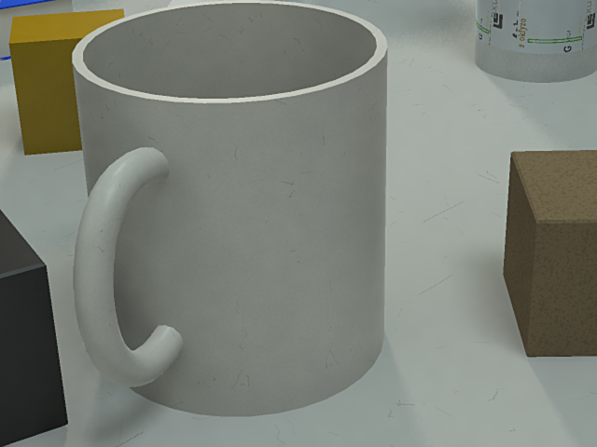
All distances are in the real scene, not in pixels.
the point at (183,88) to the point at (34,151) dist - 0.154 metres
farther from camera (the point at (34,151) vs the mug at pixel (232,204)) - the point at (34,151)
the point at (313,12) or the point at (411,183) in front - the point at (313,12)
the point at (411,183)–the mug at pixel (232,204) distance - 0.182 metres
